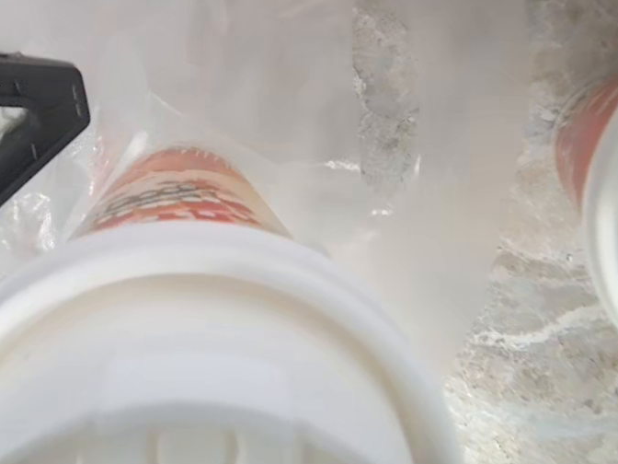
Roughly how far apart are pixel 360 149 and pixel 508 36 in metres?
0.086

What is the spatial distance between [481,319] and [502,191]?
2.43 inches

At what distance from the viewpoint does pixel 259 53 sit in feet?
1.097

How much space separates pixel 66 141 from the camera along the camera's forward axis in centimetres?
14.8

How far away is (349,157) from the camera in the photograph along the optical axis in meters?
0.336

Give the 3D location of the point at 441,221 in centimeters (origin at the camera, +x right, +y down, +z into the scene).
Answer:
(6.3, -0.7, 33.4)

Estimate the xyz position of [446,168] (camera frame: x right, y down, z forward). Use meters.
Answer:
(0.065, -0.031, 0.329)

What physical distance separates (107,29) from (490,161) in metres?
0.224

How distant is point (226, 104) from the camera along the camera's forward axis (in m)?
0.343

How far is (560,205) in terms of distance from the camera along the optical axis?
32.3 centimetres

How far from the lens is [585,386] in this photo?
0.337m

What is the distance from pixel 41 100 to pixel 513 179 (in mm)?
245

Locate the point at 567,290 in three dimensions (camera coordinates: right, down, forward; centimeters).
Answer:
(12.0, 2.4, 33.0)

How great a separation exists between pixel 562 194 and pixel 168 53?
0.707 feet

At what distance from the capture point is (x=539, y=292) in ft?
1.090

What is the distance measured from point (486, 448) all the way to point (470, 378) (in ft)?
0.115

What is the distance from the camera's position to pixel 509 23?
0.311 metres

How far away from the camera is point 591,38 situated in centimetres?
30.7
